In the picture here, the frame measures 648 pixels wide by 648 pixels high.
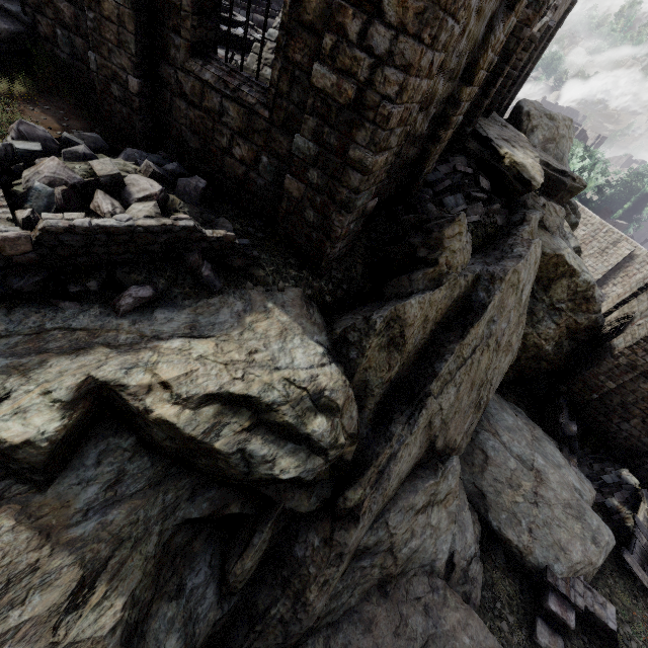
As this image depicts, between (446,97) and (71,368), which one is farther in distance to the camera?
(446,97)

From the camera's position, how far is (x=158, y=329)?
15.1 ft

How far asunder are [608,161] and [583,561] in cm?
5245

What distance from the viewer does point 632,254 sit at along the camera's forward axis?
30.2m

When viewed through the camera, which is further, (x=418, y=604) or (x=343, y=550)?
(x=418, y=604)

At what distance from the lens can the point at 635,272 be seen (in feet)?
98.7

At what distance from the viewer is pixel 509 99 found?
25.8 meters

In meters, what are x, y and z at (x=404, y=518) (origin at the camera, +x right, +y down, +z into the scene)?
(1.84, 4.46, 7.42)

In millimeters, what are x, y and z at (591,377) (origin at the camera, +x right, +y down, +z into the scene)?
(13096, 2599, 15844)

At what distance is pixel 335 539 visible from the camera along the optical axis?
5.53m

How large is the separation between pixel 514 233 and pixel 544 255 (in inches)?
116

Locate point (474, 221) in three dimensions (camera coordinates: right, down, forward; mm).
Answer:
(5340, -3650, 11508)

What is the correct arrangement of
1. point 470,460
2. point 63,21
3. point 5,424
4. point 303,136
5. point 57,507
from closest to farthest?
point 5,424, point 57,507, point 303,136, point 63,21, point 470,460

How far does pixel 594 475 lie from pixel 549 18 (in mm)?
20032

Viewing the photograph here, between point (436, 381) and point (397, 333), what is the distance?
2.10m

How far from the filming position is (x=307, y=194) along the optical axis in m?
5.72

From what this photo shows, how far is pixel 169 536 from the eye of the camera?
14.2ft

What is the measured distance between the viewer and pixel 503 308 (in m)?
9.84

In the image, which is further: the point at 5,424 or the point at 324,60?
the point at 324,60

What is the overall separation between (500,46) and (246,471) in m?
10.5

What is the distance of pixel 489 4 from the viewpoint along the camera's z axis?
595 cm

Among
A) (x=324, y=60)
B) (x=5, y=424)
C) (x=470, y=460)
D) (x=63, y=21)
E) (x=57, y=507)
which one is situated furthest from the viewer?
(x=470, y=460)

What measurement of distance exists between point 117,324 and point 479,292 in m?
8.67
